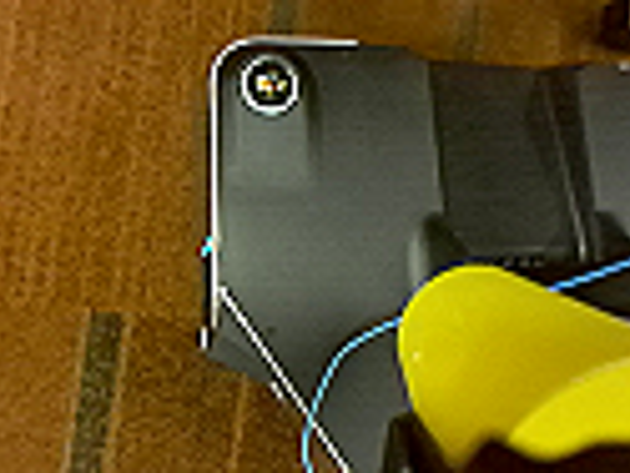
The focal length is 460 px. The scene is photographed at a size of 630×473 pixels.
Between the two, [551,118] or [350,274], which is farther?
[551,118]

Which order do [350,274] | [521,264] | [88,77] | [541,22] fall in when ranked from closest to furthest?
[350,274] < [521,264] < [88,77] < [541,22]

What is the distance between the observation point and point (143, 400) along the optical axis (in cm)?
67.1

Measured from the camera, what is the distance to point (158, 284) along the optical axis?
676mm

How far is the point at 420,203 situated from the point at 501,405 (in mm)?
356

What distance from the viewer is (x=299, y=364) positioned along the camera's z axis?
41.7 centimetres

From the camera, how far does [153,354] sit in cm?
67.4

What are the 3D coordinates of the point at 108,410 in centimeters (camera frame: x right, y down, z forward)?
(-29.1, 24.6, 66.4)

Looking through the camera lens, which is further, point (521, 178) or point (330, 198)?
point (521, 178)

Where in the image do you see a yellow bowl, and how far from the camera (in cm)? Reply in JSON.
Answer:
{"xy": [577, 369], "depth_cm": 10.5}

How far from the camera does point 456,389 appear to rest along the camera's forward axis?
12.9 centimetres

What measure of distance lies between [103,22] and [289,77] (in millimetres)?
400

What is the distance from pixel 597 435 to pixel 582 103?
0.506 meters

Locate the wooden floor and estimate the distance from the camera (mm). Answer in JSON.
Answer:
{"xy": [47, 188], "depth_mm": 657}

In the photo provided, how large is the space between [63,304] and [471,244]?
1.808ft

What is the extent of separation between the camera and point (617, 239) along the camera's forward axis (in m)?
0.499

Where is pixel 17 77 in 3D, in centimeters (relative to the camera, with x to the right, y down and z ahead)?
(-40.8, -21.9, 65.5)

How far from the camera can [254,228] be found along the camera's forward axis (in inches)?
16.69

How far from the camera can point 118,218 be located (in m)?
0.670
